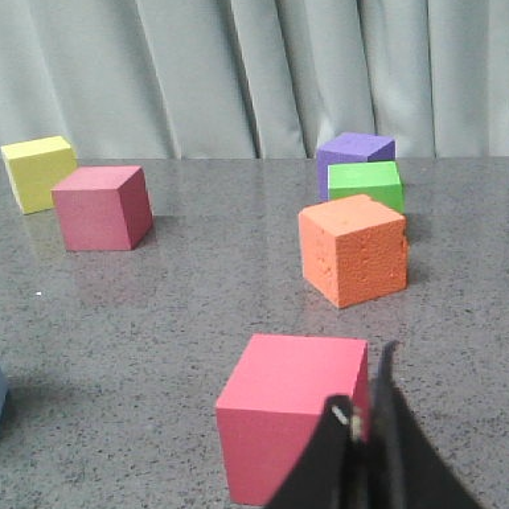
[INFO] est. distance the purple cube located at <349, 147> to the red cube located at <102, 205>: 236 mm
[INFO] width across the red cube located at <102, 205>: 83 mm
